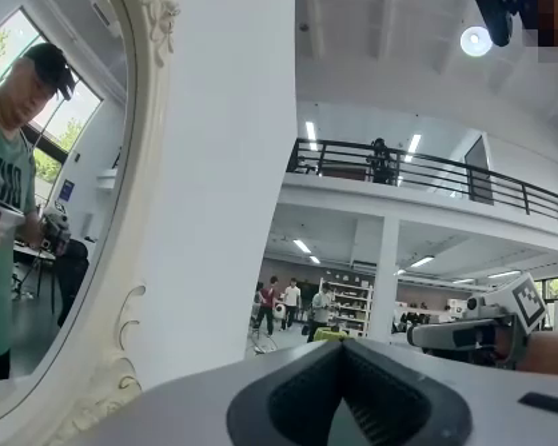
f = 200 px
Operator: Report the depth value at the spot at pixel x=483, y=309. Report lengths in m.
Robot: about 0.17 m
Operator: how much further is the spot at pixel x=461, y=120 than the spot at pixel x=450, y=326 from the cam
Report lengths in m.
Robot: about 2.60 m
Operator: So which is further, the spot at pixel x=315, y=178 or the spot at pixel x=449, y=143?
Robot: the spot at pixel x=449, y=143
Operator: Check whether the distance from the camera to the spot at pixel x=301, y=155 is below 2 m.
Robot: no
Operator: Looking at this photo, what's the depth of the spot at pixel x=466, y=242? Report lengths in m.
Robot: about 2.37 m
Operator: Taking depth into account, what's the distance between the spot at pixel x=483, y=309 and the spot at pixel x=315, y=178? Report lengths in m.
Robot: about 2.87 m
